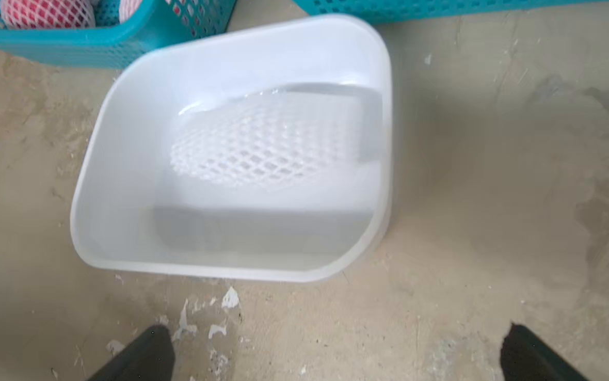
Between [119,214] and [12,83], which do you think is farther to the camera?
[12,83]

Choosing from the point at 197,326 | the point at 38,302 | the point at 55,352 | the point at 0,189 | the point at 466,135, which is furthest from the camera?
the point at 0,189

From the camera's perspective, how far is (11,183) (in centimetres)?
44.4

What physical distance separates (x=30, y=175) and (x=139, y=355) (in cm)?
44.4

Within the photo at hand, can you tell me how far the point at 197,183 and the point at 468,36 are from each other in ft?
0.841

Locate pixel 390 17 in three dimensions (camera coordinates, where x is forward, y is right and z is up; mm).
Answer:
(265, 71, 131)

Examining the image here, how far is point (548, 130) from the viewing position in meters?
0.214

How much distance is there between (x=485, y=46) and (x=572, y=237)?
0.137 meters

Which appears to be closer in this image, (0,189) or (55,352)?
(55,352)

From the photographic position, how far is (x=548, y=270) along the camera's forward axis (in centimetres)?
20.0

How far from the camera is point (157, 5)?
10.19 inches

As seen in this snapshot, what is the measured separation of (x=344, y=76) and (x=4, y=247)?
408 millimetres

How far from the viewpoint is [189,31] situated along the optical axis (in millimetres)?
306

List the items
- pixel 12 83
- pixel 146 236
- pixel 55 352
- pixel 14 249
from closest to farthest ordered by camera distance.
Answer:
1. pixel 146 236
2. pixel 55 352
3. pixel 14 249
4. pixel 12 83

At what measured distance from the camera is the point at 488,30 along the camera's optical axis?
245 mm

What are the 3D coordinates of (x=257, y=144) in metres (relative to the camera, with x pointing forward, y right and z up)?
(0.304, -0.039, 0.038)

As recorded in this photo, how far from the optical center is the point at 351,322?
24.2 centimetres

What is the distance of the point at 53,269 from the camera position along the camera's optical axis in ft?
1.227

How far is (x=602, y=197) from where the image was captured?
195 millimetres

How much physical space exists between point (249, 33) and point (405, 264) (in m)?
0.190

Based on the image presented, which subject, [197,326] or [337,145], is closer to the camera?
[337,145]

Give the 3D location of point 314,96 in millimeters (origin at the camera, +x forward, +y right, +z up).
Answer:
(290, 9, 75)

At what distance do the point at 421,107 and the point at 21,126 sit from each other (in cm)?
49.7
